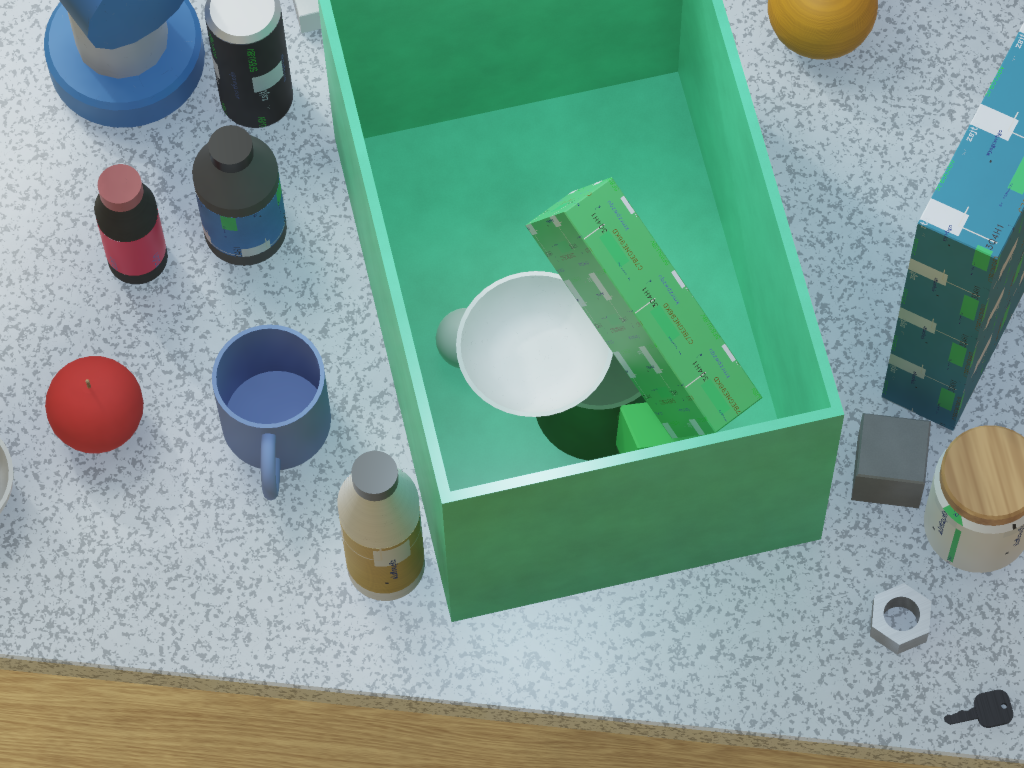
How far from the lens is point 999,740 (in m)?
2.422

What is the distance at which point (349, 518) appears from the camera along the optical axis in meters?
2.356

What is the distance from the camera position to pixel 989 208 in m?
2.269

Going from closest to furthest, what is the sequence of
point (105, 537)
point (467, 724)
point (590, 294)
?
point (590, 294), point (105, 537), point (467, 724)

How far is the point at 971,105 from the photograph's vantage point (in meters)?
2.612

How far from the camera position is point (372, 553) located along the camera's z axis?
238.3 cm

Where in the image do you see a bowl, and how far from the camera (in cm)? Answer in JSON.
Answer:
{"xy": [530, 346], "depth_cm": 243.2}

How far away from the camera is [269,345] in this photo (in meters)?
2.490

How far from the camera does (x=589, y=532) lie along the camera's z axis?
2364mm

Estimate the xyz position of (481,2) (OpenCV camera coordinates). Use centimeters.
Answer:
(-2.1, -26.0, 246.3)

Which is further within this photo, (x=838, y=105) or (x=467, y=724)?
(x=467, y=724)

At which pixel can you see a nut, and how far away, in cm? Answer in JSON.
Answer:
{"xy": [908, 602], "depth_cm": 244.8}

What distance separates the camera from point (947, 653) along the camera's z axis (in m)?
2.447

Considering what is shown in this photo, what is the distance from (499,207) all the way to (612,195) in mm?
310

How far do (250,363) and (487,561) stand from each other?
0.252m

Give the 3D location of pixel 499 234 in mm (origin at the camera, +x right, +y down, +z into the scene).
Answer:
(-9, -106, 2572)

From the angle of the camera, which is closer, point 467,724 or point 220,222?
point 220,222

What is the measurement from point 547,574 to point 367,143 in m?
0.375

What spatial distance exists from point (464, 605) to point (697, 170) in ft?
1.238
